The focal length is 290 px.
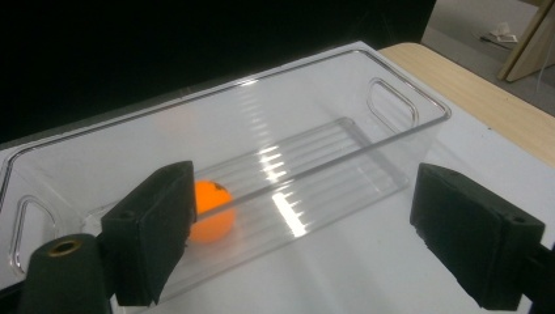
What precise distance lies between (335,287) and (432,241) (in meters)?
0.108

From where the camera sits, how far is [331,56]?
22.6 cm

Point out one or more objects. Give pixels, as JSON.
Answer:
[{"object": "ball", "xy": [211, 204]}, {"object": "bin", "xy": [393, 131]}]

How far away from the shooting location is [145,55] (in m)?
1.085

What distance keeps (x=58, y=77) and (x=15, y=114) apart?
236 mm

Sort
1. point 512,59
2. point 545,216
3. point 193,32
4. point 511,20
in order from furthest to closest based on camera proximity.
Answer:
point 511,20, point 512,59, point 193,32, point 545,216

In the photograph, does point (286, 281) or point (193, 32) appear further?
point (193, 32)

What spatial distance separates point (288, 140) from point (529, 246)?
0.210m

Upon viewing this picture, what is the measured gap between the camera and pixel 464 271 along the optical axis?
7.6 centimetres

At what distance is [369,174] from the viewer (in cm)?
18.2

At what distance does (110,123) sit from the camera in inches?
7.29

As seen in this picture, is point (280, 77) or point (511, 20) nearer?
point (280, 77)

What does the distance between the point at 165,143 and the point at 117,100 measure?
1158 millimetres

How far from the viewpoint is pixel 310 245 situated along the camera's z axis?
0.199 metres

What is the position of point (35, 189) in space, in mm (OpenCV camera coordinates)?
(-152, 20, 178)

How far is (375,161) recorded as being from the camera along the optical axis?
172 millimetres

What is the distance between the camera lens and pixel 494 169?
23.4 cm

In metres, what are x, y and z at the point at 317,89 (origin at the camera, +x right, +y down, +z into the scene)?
(0.034, -0.057, 0.241)
